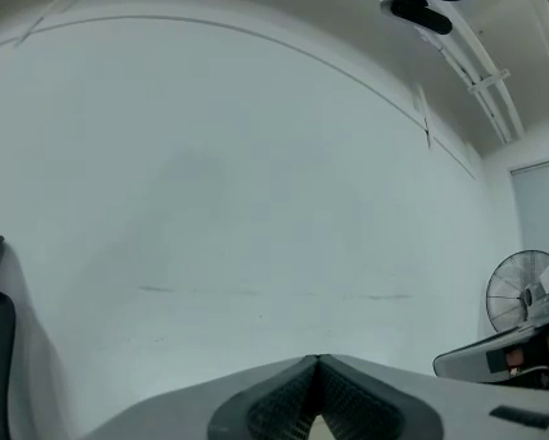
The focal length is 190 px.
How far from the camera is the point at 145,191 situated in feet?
1.738

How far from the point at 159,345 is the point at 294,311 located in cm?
40.3

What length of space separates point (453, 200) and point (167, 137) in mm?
1664

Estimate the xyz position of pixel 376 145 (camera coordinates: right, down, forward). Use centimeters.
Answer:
(48.2, -38.7, 86.6)

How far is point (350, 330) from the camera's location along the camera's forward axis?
585 mm

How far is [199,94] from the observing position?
2.143 feet

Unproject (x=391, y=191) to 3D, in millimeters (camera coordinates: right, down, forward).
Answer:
(546, -154, 821)

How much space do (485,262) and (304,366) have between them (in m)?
2.183

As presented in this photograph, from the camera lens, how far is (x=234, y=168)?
621 mm

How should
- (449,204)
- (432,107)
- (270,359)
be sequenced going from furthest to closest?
(432,107) → (449,204) → (270,359)

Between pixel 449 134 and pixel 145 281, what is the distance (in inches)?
93.00

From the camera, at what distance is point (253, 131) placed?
2.217 feet

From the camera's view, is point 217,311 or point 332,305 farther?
point 332,305

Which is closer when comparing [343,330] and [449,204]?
[343,330]

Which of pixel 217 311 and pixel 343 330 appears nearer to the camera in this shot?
pixel 217 311

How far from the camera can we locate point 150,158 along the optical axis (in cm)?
55.6

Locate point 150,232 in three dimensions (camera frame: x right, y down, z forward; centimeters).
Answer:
(-34.0, 2.4, 50.7)

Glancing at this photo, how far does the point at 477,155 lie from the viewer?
1.586 m

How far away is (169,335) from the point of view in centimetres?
44.6

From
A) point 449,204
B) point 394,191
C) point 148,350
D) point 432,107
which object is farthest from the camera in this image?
point 432,107

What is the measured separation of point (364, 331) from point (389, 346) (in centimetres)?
18.2

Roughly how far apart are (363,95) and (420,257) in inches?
36.80

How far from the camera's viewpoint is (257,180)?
0.634m
